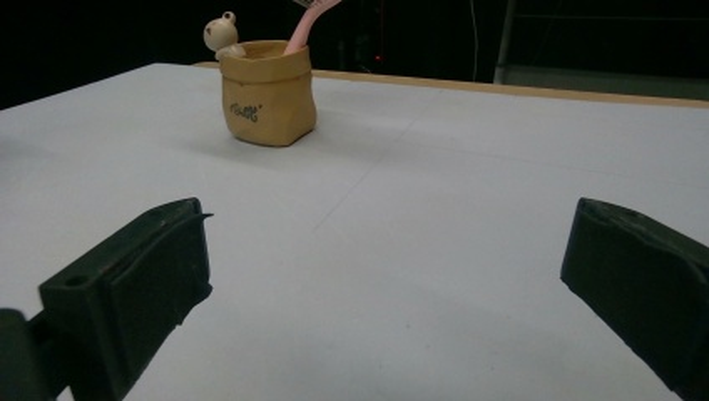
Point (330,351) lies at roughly 155 mm from the camera.
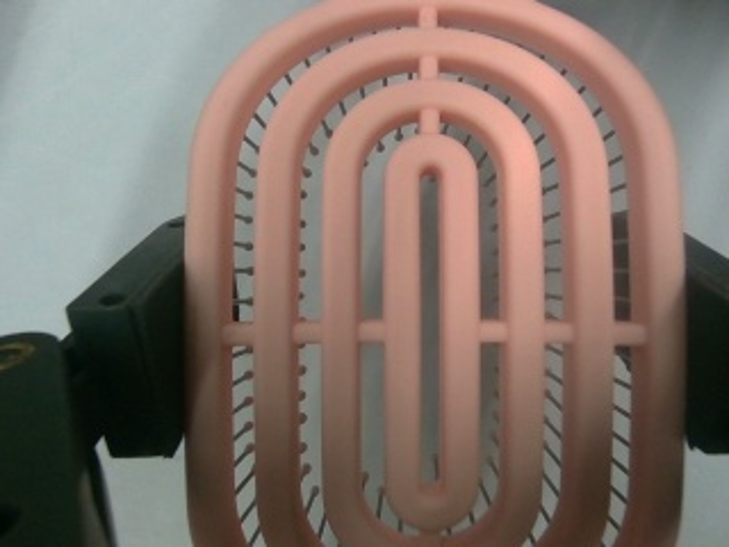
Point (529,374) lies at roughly 69 mm from the camera.
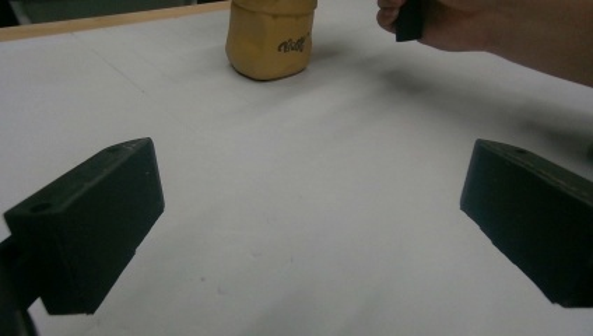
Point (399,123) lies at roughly 263 mm from the camera.
